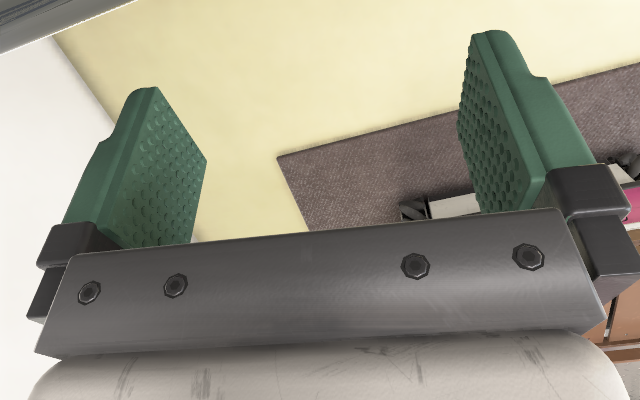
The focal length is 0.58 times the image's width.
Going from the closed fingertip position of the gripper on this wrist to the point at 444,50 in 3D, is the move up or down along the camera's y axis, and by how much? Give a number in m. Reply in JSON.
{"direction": "up", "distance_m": 0.251}

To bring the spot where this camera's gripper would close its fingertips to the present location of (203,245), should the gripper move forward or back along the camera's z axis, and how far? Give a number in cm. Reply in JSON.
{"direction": "back", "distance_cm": 5.4}

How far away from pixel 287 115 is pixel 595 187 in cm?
77.0

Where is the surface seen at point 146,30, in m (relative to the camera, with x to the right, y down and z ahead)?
(-0.331, -0.323, 0.717)

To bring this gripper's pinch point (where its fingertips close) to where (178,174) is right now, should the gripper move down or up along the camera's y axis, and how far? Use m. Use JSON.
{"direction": "down", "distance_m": 0.023}

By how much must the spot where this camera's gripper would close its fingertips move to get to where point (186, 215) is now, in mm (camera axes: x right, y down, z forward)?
(-44, 37, 1)

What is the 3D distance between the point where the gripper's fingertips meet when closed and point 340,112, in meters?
0.690

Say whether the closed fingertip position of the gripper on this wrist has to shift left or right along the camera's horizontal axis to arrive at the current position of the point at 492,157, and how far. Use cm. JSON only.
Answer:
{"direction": "right", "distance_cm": 4.6}

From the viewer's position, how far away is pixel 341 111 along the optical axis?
0.797 meters

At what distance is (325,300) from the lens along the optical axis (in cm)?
6.2

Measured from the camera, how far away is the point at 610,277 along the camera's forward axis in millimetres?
64

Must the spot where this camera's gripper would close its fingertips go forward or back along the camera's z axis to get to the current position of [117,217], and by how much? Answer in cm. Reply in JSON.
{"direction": "back", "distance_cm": 3.4}

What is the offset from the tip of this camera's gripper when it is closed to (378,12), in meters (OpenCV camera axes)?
(0.106, -0.306, 0.548)

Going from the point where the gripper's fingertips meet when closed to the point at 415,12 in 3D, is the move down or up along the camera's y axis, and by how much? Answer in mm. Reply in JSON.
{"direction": "up", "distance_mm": 304}

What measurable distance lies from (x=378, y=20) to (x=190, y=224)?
664 millimetres

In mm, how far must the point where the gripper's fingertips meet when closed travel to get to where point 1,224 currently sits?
658

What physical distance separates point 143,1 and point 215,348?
0.793 m

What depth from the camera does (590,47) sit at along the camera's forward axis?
692mm

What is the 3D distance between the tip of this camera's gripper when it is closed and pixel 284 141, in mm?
733

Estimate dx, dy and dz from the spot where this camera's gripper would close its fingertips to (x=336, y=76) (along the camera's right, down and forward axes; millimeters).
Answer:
(34, -215, 624)
